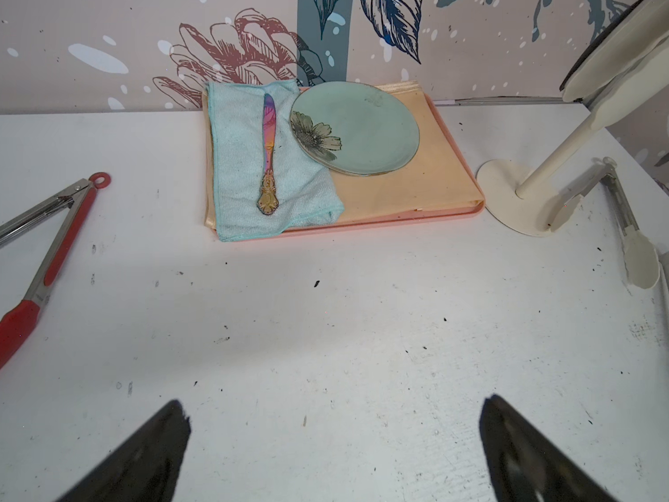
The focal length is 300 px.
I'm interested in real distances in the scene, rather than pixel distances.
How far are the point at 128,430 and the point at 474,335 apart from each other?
0.35 meters

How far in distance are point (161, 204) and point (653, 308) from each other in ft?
2.11

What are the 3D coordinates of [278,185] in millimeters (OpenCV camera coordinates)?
(-73, -81, 390)

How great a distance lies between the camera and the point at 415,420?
0.29 metres

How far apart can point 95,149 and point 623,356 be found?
699 mm

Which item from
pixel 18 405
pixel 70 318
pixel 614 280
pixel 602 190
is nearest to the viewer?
pixel 18 405

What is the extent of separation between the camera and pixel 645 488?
0.981 feet

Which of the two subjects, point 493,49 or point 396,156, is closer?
point 396,156

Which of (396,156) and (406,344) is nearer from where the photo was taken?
(406,344)

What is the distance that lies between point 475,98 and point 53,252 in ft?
2.39

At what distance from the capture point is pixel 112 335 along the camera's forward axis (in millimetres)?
286

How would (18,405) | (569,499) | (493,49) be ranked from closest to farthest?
(569,499) → (18,405) → (493,49)

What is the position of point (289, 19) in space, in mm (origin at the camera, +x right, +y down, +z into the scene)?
(-66, -320, 434)

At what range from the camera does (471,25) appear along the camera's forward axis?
51.5cm

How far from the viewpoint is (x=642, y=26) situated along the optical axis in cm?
26.3

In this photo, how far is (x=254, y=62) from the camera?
46.2 centimetres

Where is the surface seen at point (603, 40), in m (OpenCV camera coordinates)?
(0.246, -0.181, 0.275)

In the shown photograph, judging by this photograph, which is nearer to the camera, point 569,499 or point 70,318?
point 569,499

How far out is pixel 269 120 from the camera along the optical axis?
17.64 inches

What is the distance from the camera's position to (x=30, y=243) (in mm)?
314

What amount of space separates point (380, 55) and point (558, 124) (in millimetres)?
373

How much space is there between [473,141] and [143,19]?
0.52 metres

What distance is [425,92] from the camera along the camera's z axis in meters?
0.54
